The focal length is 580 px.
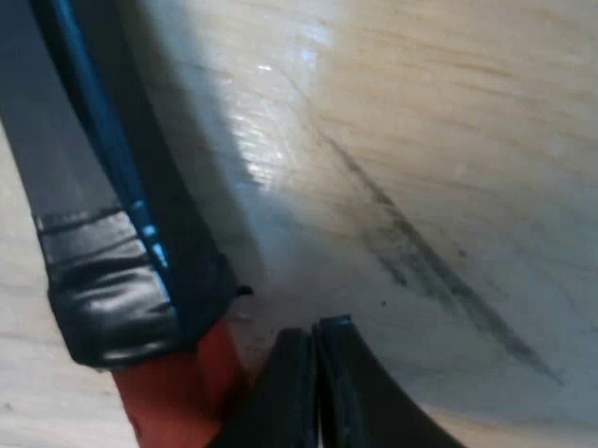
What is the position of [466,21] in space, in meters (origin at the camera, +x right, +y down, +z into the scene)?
(0.028, -0.034, 0.099)

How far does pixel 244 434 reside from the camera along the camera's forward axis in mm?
76

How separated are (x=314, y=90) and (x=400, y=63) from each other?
16mm

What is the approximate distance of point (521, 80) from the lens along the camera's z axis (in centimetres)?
10.0

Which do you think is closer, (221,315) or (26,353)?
(221,315)

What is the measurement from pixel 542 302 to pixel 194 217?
0.069m

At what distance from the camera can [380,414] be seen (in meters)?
0.076

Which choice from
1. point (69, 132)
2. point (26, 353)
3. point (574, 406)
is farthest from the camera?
point (26, 353)

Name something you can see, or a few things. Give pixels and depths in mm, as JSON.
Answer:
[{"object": "dark handle", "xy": [101, 242], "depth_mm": 96}]

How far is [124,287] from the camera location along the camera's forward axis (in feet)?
0.320

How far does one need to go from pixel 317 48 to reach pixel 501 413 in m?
0.084

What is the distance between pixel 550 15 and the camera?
0.096 metres

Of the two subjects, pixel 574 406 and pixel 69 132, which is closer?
pixel 69 132

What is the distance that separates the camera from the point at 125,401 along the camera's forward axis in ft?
0.353

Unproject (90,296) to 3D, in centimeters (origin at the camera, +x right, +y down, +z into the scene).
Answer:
(-3.5, 1.2, 9.8)

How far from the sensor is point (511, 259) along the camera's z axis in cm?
11.1

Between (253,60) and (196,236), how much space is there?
34mm

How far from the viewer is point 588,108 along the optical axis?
10.0 cm
